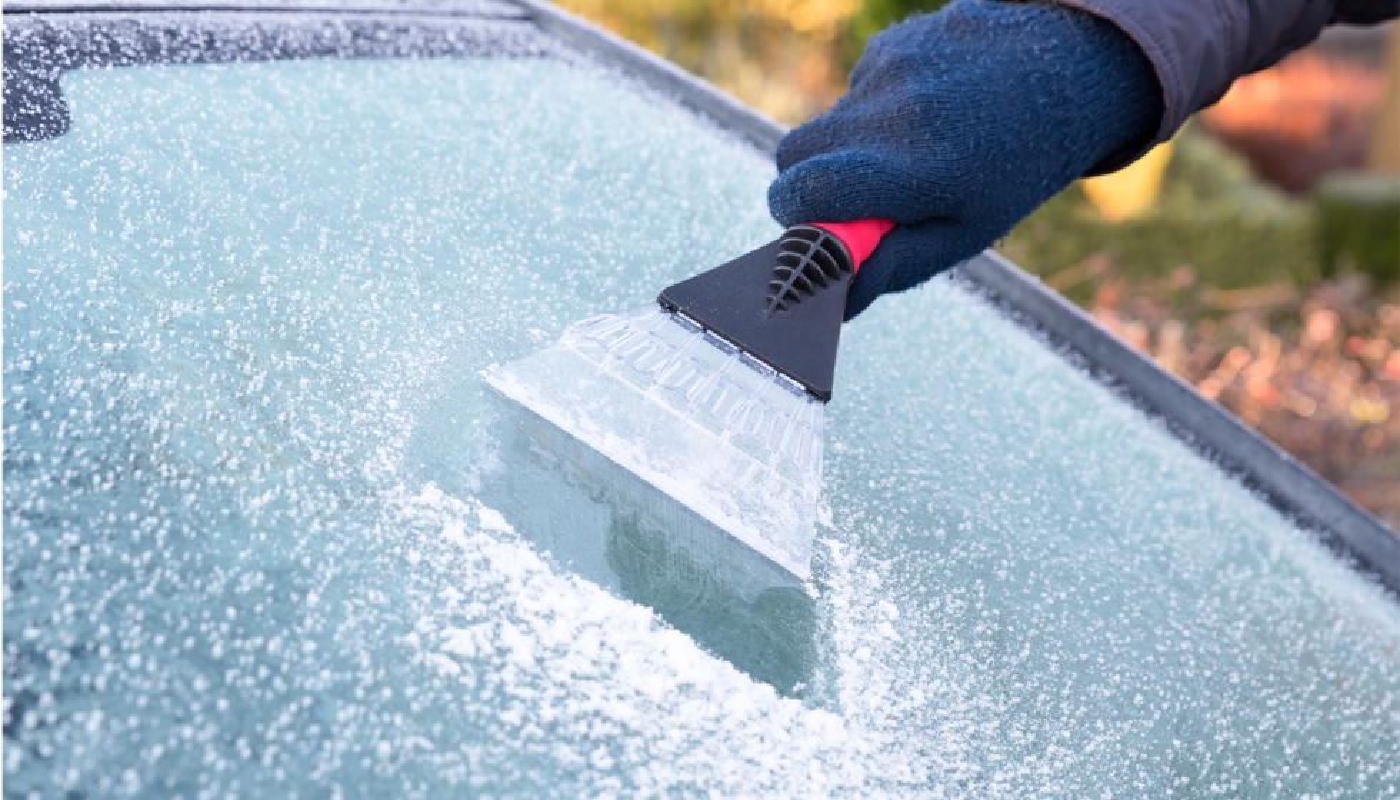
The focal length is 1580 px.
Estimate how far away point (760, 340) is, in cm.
47.6
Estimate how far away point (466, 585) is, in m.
0.389
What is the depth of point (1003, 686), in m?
0.437
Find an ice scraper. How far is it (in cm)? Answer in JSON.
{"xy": [716, 383], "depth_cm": 46.7}
